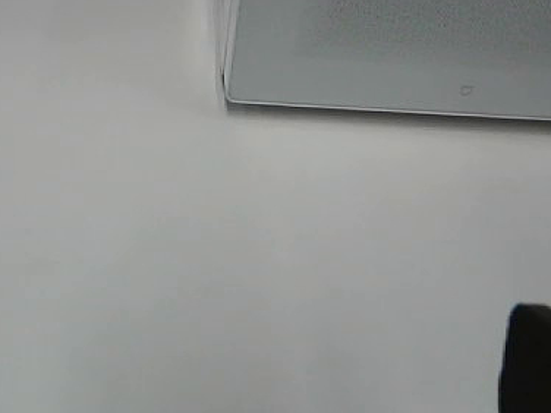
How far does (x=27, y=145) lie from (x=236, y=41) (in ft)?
0.521

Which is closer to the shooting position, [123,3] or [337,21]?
[337,21]

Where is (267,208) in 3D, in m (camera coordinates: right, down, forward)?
(-0.005, 0.001, 0.471)

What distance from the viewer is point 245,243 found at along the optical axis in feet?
1.478

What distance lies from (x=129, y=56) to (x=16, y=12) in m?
0.107

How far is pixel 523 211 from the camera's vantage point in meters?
0.495

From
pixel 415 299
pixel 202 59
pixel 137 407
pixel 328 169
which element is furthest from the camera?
pixel 202 59

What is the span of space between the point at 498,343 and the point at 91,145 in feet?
0.936

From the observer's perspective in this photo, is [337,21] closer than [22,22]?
Yes

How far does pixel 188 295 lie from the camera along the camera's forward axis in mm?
421

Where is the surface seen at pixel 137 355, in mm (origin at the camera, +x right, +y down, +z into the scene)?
(-75, 81, 392)

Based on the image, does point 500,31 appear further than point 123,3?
No

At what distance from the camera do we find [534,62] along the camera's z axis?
501mm

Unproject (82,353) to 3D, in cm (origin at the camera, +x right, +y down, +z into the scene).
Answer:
(-10.4, 7.9, 38.9)

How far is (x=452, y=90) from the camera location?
51.7 cm

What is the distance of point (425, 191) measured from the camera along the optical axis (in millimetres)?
497

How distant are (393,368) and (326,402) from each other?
4.4 centimetres

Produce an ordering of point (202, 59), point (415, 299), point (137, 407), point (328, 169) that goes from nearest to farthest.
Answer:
point (137, 407), point (415, 299), point (328, 169), point (202, 59)

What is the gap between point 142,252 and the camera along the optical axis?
0.437 meters

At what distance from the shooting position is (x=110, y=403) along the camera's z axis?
37.3 cm

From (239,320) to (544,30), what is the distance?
0.273 meters

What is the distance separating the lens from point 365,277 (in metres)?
0.443

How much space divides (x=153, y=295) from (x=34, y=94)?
195 millimetres
